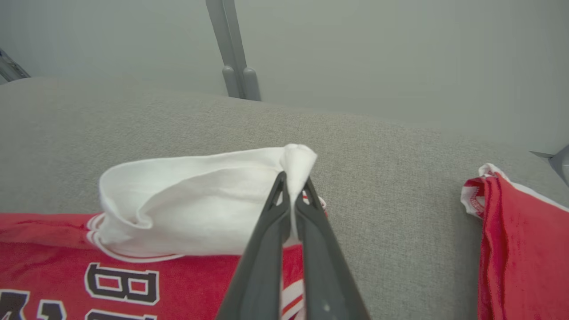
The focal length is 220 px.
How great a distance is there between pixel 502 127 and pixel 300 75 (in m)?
0.557

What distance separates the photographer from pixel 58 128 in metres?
0.318

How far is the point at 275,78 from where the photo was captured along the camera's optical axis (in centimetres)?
63.9

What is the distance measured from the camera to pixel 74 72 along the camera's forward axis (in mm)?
854

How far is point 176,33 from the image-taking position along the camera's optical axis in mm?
612

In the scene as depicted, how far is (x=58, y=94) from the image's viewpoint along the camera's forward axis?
0.393 meters

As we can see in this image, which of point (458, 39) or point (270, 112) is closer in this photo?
point (270, 112)

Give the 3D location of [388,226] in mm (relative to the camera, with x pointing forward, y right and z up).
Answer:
(202, 99, -63)

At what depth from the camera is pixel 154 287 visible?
0.172 m

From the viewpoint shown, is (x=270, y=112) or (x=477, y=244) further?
(x=270, y=112)

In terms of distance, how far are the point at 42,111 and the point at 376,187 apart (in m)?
0.537

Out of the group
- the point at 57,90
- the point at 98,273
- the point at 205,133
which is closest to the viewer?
the point at 98,273

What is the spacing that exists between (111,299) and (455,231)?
0.300 meters

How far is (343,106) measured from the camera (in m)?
0.642

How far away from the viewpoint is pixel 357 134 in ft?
0.948

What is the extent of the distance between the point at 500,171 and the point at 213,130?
1.026 feet

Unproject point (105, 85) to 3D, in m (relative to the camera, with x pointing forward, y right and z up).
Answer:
(0.402, -0.332, 0.138)
